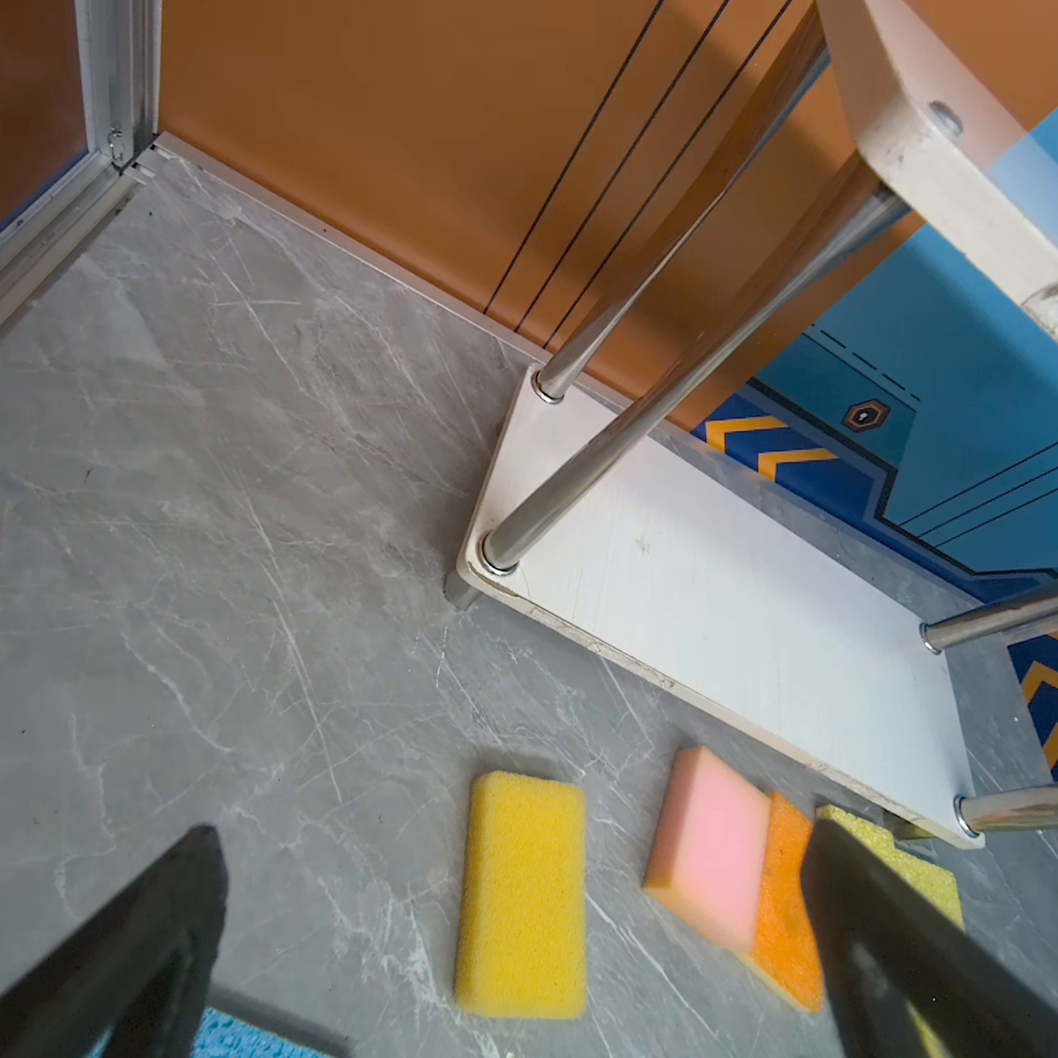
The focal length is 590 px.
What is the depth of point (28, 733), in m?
0.287
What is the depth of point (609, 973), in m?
0.365
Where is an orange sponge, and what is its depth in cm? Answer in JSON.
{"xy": [781, 957], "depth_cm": 40.4}
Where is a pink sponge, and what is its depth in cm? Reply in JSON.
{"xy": [711, 835], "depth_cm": 40.8}
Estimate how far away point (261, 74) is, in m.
0.478
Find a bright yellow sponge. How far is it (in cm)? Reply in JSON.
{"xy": [523, 887], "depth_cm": 33.8}
